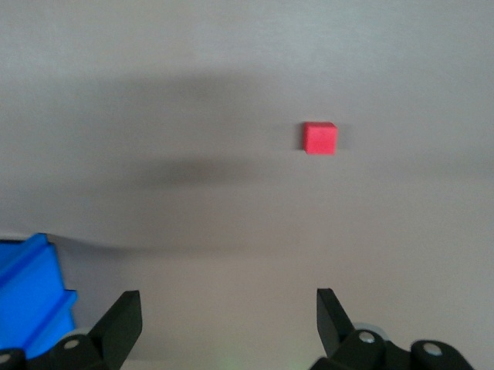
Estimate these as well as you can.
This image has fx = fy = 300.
the red cube lateral side relative to the gripper:
right
forward gap from fingertips along the gripper's pointing direction to the red cube (centimeters):
21.7
